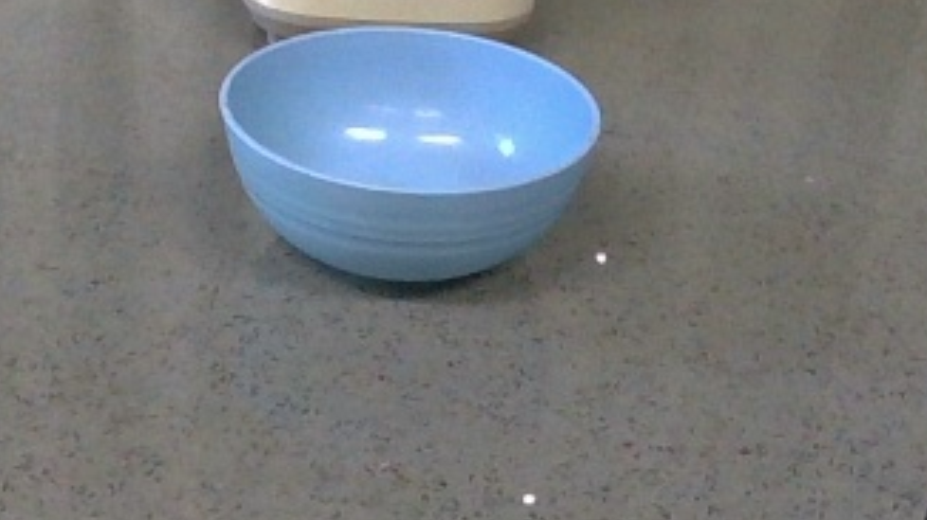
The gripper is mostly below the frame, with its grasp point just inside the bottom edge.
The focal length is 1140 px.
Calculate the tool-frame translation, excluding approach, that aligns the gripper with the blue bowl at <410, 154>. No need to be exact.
Right 2 centimeters, down 12 centimeters.
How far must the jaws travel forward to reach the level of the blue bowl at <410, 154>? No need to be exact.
Roughly 36 centimeters.
